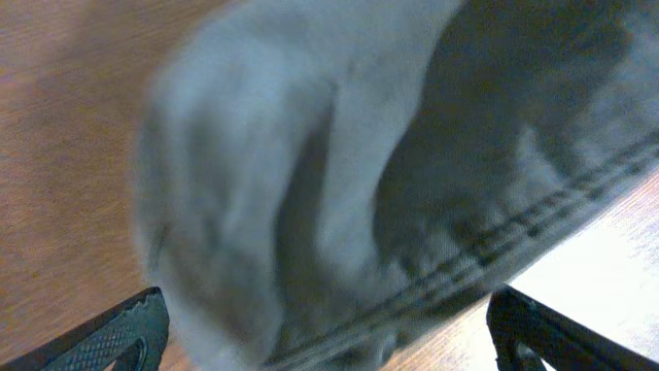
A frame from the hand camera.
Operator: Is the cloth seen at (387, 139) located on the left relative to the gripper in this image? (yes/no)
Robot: No.
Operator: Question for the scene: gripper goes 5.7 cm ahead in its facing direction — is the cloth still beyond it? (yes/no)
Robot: Yes.
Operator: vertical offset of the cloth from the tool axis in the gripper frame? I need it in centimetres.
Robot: 0.4 cm up.
